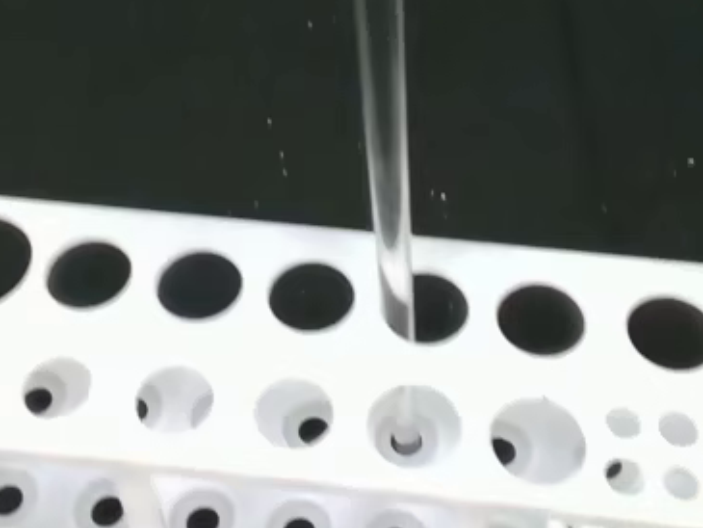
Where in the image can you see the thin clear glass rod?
[374, 64]

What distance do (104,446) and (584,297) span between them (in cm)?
12.0

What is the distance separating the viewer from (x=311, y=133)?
43.1 cm

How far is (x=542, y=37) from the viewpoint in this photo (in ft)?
1.506

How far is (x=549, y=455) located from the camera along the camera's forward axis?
28.9 cm

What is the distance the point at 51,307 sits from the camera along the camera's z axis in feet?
0.945

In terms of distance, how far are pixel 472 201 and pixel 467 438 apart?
0.517 feet

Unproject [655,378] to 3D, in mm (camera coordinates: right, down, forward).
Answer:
(71, 27, 282)

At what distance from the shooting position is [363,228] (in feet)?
1.342

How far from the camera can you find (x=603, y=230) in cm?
41.1

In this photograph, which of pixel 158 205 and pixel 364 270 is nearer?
pixel 364 270

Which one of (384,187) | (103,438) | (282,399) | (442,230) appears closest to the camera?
(384,187)

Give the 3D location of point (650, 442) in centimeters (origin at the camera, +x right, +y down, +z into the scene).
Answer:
(6.8, 4.0, 27.4)

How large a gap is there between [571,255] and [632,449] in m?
0.052

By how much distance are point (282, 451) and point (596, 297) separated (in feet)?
0.284

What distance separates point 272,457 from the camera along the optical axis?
0.268 m

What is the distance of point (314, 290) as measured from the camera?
308 mm

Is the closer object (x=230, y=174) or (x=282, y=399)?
(x=282, y=399)

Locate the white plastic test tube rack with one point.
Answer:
(322,413)
